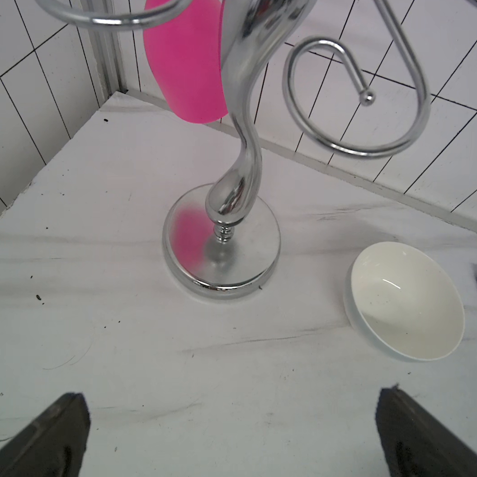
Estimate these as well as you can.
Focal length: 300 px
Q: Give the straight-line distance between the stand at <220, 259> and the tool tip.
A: 26.4 cm
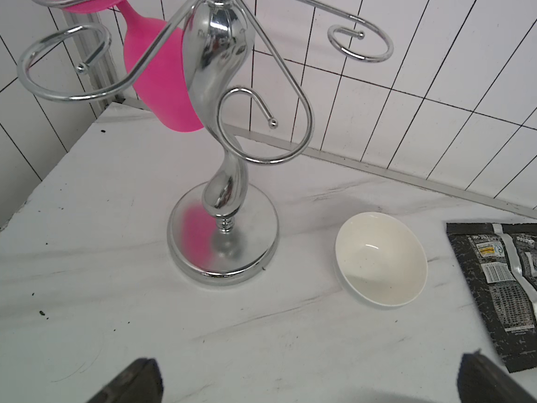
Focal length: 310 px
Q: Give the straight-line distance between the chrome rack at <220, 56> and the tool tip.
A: 20.2 cm
